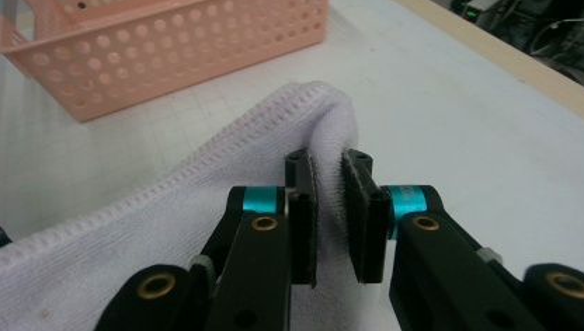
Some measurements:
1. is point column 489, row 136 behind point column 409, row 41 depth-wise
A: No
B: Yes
A
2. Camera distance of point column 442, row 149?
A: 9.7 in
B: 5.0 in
A
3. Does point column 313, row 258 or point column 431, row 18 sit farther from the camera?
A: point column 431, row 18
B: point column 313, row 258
A
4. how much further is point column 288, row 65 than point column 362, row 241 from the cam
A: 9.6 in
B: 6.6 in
A
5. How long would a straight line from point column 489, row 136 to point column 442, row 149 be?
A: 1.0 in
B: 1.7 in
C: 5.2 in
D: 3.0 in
B
